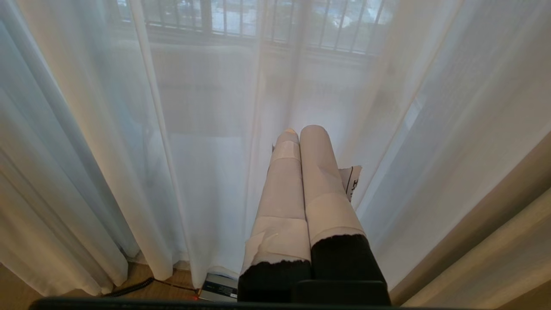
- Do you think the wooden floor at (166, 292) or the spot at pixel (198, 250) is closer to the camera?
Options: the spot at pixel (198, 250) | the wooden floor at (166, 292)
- the spot at pixel (198, 250)
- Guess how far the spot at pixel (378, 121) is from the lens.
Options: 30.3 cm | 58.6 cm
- 58.6 cm
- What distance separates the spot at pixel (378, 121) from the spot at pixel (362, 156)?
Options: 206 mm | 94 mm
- 94 mm
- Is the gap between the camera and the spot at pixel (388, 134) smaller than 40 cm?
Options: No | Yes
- No
